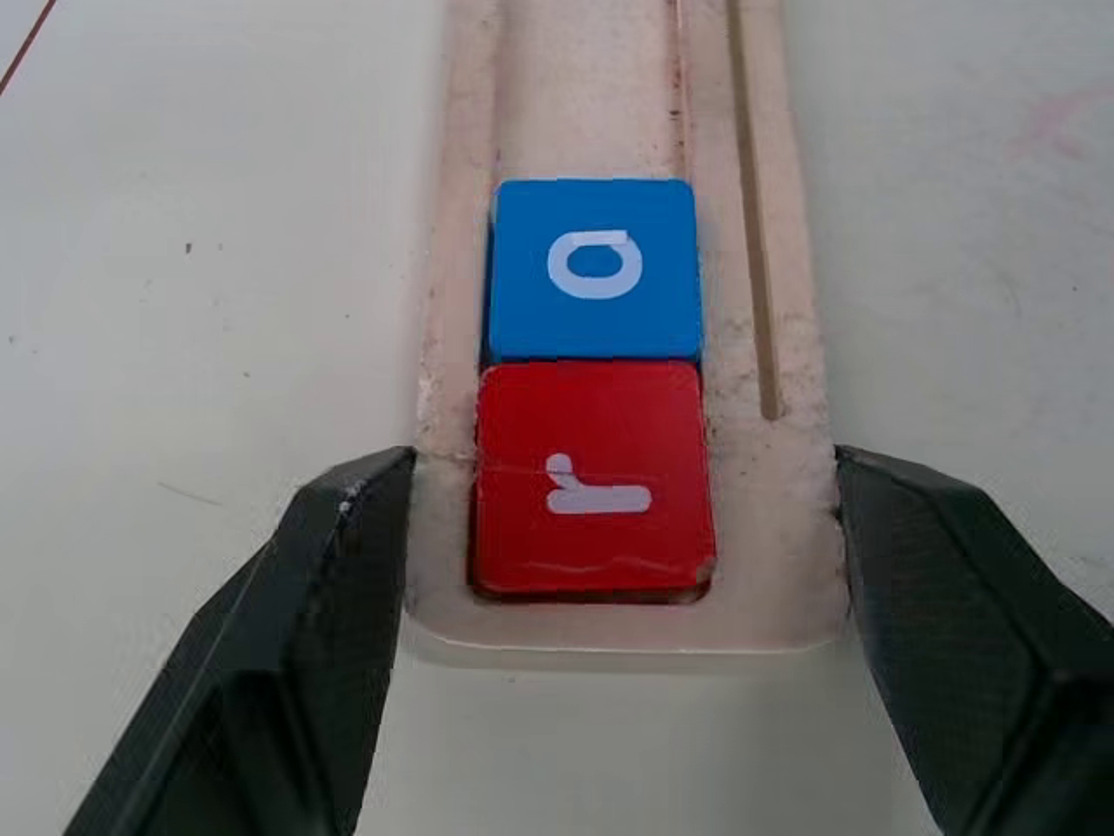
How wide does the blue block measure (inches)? 1.2 in
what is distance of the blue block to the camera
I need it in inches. 3.9 in
